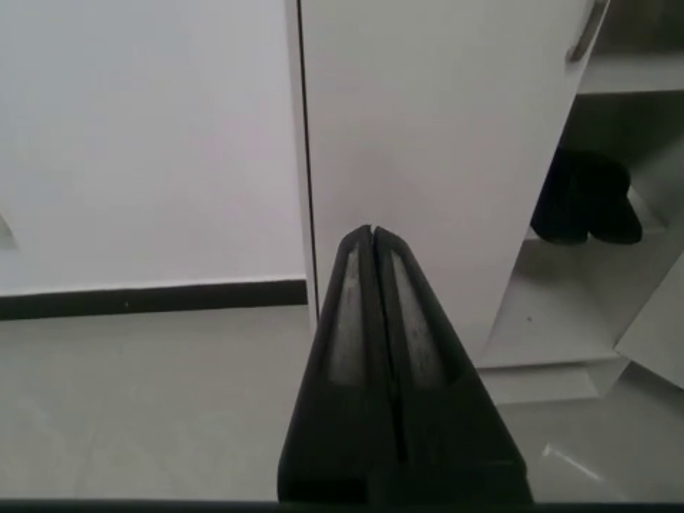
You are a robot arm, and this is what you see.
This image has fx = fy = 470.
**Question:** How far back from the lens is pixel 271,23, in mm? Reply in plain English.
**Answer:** Pixel 271,23 sits 606 millimeters from the camera.

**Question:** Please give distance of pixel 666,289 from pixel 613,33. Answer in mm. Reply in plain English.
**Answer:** Pixel 613,33 lies at a distance from pixel 666,289 of about 335 millimeters.

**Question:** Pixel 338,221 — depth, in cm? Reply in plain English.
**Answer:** Pixel 338,221 has a depth from the camera of 47.9 centimeters.

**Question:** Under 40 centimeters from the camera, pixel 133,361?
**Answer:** No

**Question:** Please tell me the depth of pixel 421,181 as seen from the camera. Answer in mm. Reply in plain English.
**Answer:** The z-distance from the camera to pixel 421,181 is 461 millimeters.

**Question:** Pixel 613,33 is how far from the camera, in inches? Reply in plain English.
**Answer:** The estimated depth of pixel 613,33 from the camera is 22.6 inches.

